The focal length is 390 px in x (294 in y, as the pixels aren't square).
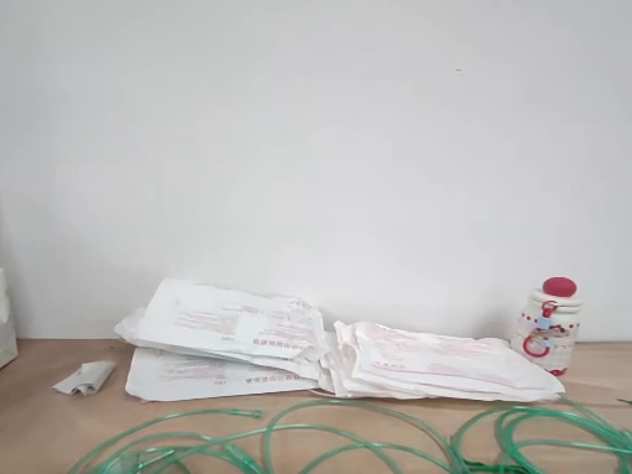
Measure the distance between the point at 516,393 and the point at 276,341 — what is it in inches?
11.52

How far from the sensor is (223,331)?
48.4 cm

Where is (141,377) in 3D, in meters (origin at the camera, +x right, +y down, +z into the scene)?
(-0.216, 0.230, 0.463)

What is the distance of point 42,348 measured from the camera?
22.73 inches

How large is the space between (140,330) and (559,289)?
553 millimetres

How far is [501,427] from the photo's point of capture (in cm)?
43.5

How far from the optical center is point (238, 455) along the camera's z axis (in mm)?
367

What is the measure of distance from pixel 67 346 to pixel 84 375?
0.14 m

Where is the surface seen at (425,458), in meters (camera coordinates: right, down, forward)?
(0.109, 0.292, 0.376)

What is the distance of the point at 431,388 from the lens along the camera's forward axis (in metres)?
0.45

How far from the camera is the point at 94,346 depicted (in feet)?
1.94

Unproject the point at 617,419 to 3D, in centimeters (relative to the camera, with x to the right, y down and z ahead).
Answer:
(36.5, 29.4, 47.2)

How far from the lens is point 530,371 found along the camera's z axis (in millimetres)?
499

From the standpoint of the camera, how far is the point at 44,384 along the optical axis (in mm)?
474

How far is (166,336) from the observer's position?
46.0 cm
